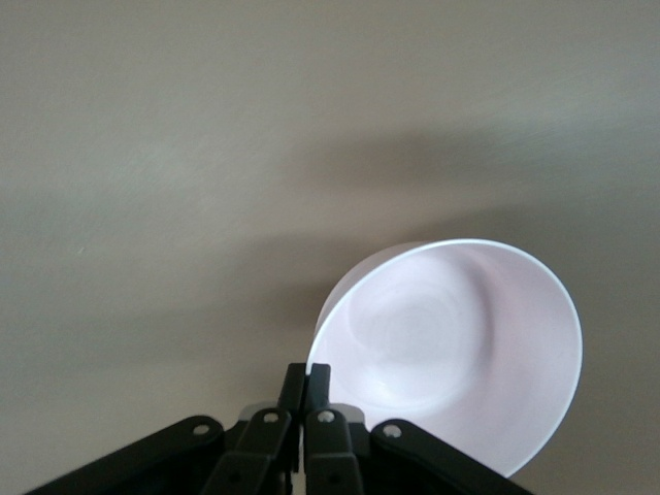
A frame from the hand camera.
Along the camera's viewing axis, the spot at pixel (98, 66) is 22.5 cm out.
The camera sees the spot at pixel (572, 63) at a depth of 23.0 cm.
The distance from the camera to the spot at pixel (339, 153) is 23.7 cm.
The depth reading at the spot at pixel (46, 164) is 23.5 cm.
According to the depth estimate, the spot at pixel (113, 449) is 27.3 cm from the camera.
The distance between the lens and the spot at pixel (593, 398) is 27.3 cm.
